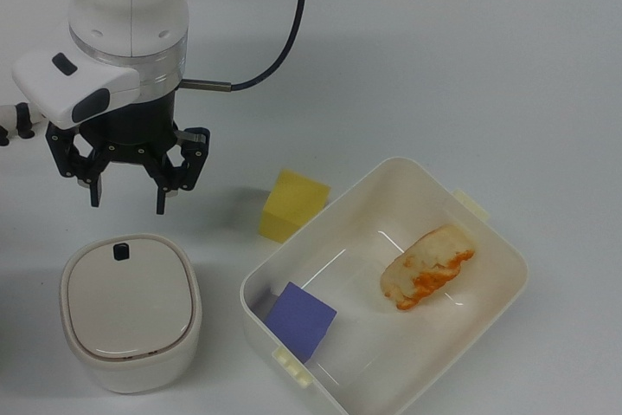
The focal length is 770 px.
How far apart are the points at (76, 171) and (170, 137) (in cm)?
10.6
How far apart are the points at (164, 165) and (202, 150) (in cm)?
4.8
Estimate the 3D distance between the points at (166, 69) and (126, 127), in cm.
6.7
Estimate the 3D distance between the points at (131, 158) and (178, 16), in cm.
17.0
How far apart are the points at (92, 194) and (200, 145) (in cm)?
12.7
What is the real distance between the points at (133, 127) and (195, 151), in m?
0.07
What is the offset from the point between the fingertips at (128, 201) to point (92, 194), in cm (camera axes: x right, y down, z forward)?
-3.2, -0.6, -2.3
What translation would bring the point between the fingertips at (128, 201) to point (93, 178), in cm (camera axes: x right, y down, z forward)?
-2.7, -2.0, -4.4
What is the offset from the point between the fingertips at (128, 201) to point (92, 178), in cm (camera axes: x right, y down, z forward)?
-2.7, -2.0, -4.5
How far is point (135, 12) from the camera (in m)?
0.51
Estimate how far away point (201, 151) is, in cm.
66.2
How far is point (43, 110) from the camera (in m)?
0.55
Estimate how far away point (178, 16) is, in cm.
54.1
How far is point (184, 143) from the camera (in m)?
0.67
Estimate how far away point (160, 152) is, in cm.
66.8
